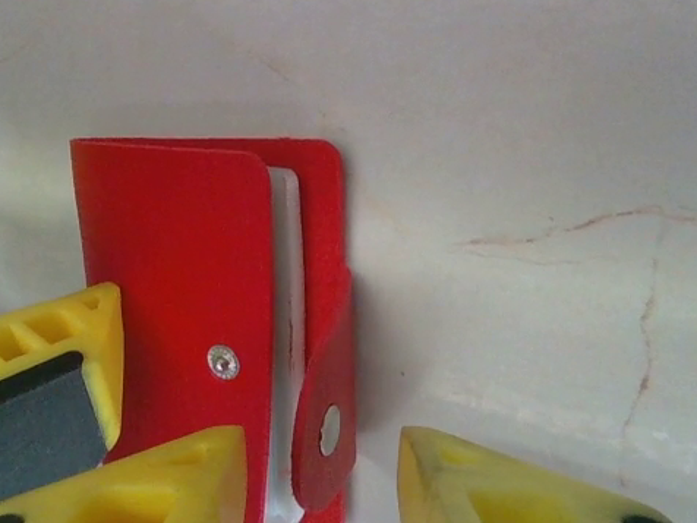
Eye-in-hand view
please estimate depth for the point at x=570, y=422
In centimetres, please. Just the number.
12.7
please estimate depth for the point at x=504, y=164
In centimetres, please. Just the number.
12.0
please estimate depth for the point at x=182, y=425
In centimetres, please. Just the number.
15.1
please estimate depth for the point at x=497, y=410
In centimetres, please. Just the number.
13.4
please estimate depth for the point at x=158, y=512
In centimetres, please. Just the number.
7.2
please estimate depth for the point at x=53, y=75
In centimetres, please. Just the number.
16.9
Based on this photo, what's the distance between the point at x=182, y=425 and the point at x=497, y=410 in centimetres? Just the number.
8.1
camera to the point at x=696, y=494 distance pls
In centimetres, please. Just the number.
12.0
